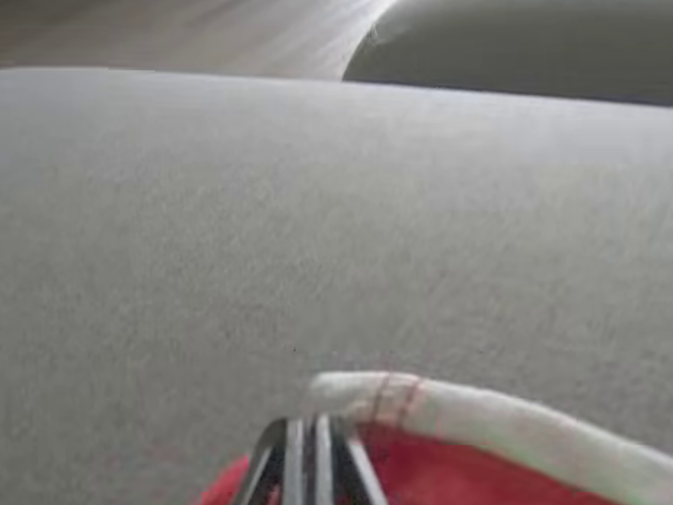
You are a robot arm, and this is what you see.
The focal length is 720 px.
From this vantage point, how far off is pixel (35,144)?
Maybe 12.9 in.
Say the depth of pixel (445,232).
Close to 8.4 in.
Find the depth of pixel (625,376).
Estimated at 6.0 in.
